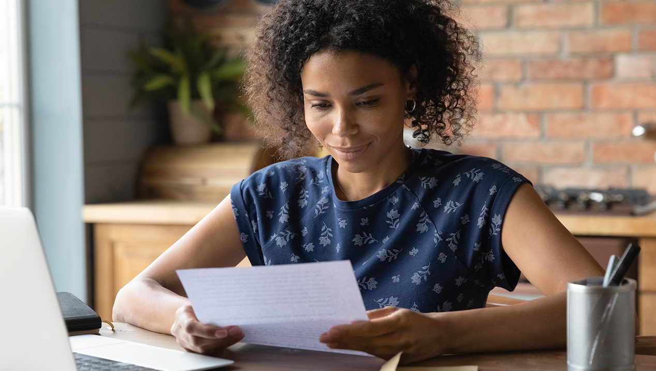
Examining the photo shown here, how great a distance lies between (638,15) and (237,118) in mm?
1545

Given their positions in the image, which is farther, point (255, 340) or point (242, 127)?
point (242, 127)

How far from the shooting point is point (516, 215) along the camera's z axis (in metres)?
1.38

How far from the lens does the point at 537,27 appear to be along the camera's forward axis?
2.78 meters

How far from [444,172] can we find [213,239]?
487 millimetres

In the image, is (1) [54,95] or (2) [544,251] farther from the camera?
(1) [54,95]

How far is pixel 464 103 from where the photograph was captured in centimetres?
168

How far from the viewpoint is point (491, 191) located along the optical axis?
1.43 metres

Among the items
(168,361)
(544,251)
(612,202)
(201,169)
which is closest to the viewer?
(168,361)

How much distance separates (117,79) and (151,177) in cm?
40

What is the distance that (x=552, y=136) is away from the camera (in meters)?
2.79

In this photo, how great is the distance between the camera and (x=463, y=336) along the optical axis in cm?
112

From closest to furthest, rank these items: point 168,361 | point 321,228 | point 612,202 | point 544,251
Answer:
1. point 168,361
2. point 544,251
3. point 321,228
4. point 612,202

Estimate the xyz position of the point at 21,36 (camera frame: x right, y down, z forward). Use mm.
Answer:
(-1114, -543, 2838)

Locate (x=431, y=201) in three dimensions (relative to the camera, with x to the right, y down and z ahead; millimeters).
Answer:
(198, 31, 1495)

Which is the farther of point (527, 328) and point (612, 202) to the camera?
point (612, 202)

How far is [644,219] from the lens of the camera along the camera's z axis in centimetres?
224

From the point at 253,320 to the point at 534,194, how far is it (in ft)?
2.00

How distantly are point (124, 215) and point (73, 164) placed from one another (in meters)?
0.30

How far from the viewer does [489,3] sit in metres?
2.81

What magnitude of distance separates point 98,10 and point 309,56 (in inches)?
65.8

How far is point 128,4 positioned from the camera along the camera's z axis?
3.00 meters

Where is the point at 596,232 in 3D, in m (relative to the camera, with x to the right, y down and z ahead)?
(0.79, 0.14, 2.30)
